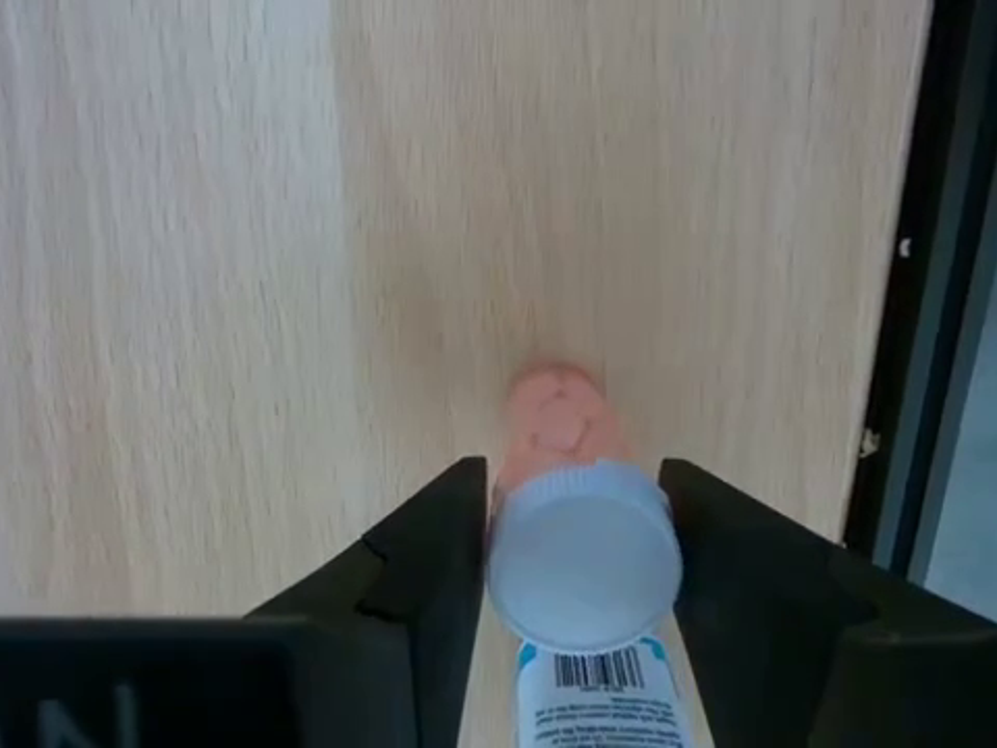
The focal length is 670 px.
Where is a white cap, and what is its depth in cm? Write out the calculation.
Position in the image: (582, 553)
Edge pixels: (489, 556), (680, 556)
Apparent span = 680 - 489 = 191 px
Physical span ≈ 2.5 cm
Distance from the camera = focal length · physical span / apparent span = 670 · 2.5 / 191 = 8.8 cm
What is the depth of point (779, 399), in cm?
15.3
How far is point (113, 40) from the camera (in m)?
0.128
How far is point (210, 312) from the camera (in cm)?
14.4
